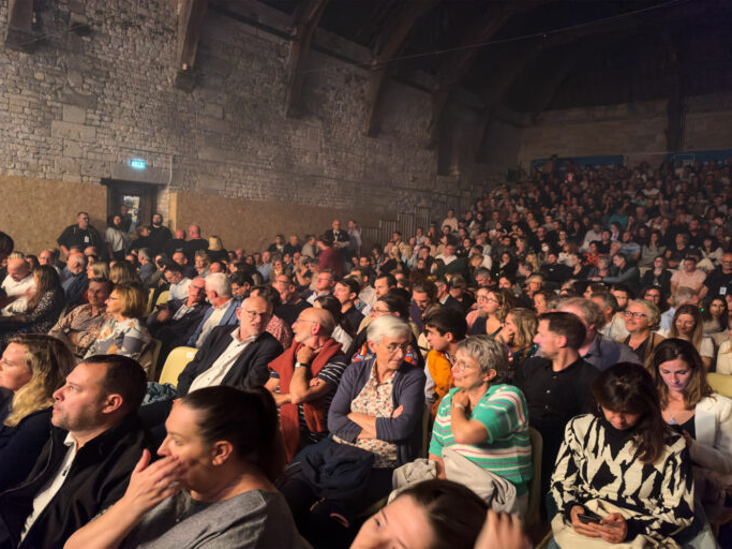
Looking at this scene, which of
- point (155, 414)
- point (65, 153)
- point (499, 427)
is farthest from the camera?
point (65, 153)

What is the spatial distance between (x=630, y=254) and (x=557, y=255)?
4.47ft

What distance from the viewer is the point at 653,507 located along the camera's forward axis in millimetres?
1938

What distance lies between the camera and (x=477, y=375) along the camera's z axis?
7.30 feet

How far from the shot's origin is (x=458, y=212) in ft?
57.5

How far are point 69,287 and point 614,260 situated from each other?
8.61 meters

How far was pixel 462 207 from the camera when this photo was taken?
17.6 metres

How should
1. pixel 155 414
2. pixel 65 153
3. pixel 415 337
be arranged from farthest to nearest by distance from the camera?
pixel 65 153, pixel 415 337, pixel 155 414

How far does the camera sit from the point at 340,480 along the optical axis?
7.67 feet

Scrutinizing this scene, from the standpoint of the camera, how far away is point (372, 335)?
2650 mm

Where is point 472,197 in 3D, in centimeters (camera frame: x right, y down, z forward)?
(368, -265, 1773)

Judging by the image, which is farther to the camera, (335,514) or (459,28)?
(459,28)

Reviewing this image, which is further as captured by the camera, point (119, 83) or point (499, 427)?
point (119, 83)

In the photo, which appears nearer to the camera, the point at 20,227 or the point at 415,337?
the point at 415,337

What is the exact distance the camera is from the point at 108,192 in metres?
10.6

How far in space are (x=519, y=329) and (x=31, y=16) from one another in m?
9.99

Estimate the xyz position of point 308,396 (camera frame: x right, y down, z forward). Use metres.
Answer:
(-0.30, 0.64, 2.69)

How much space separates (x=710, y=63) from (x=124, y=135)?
16604mm

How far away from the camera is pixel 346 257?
13.1 metres

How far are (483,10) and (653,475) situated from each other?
1431 cm

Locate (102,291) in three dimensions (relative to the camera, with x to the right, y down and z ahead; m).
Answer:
(-2.17, 0.14, 4.24)

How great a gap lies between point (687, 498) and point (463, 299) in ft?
12.1

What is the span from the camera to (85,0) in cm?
958
